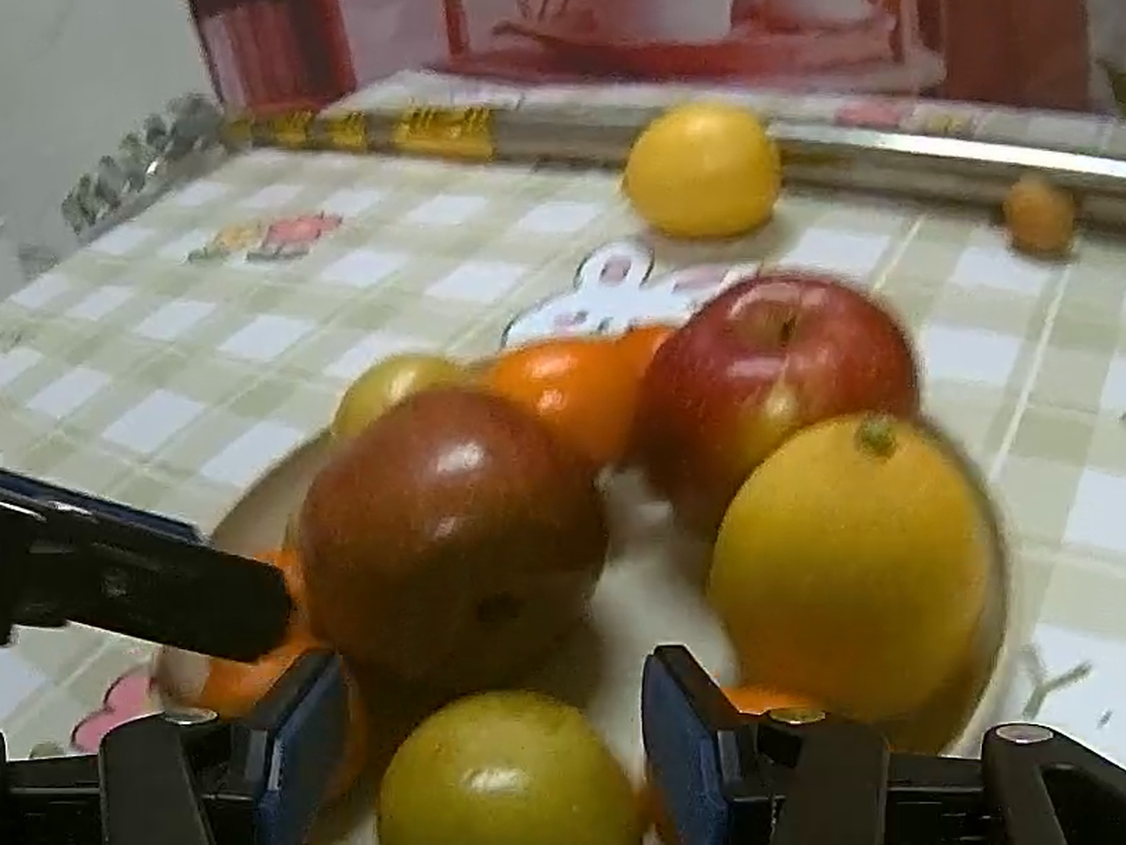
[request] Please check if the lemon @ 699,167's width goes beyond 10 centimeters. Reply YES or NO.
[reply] NO
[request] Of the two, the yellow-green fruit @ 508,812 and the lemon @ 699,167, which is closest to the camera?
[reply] The yellow-green fruit
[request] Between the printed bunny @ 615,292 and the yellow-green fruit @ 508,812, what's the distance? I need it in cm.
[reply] 27.0 centimeters
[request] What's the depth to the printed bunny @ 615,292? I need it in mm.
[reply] 389 millimeters
